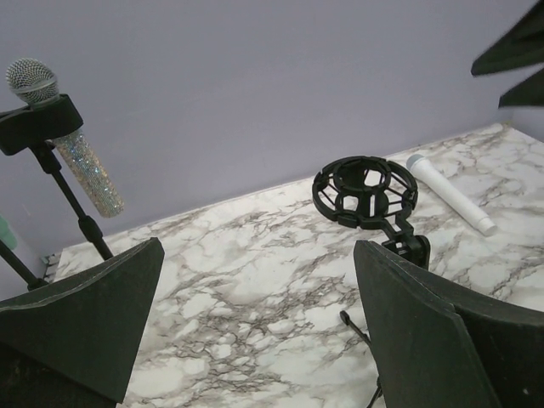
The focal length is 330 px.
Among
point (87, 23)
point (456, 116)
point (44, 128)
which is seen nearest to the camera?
point (44, 128)

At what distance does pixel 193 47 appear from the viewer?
56.1cm

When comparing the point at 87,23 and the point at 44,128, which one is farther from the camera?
the point at 87,23

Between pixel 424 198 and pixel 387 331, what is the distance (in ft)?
2.061

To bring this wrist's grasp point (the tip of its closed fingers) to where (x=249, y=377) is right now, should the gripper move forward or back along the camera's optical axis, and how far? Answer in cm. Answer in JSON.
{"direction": "forward", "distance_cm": 29.7}

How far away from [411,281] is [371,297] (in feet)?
0.108

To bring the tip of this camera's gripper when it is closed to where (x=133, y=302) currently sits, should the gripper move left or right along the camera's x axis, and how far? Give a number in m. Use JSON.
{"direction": "left", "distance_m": 0.044}

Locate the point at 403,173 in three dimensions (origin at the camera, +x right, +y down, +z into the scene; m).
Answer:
(0.120, -0.032, 0.309)

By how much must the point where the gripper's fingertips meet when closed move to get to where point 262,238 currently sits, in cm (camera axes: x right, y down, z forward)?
(-1.7, 4.0, 49.8)

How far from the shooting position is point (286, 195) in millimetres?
743

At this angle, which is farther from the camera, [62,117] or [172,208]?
[172,208]

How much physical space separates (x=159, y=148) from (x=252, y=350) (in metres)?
0.411

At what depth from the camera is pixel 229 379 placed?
17.60 inches

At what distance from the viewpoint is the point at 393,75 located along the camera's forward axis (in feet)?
2.293

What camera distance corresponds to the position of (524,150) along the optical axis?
0.755 metres

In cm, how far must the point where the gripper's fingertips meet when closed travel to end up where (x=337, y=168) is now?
19.3

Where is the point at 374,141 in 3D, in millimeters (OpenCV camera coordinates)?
(237, -157, 786)

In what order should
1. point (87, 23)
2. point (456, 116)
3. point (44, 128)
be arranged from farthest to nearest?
point (456, 116), point (87, 23), point (44, 128)

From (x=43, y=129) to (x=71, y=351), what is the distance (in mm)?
430

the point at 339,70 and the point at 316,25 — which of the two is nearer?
the point at 316,25

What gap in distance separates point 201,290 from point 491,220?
0.519m

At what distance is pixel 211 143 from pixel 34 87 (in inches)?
12.81

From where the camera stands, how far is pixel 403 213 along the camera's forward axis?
0.275m

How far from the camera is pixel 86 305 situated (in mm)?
88

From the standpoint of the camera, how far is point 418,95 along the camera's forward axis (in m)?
0.747

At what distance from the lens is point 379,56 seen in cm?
66.6

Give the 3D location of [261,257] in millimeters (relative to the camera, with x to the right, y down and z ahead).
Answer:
(-23, 91, 608)
